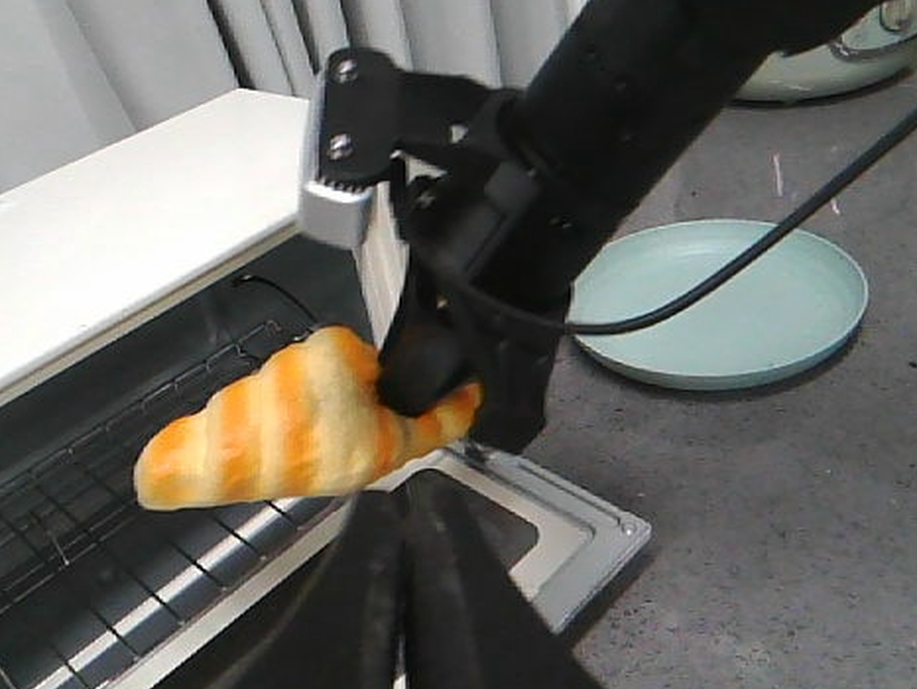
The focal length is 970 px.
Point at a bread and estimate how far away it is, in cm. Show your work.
Pixel: (298, 430)
Edges: (267, 363), (333, 492)
Size in pixels = √((333 − 267)² + (492 − 363)²) = 145 px
Physical size ≈ 5.9 cm
Depth = focal length × physical size ÷ size in pixels = 970 × 5.9 ÷ 145 = 39.5 cm
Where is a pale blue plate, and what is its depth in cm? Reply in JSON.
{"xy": [792, 308], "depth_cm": 65.9}
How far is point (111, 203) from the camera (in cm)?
52.1
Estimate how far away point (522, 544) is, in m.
0.488
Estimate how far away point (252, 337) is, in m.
0.649
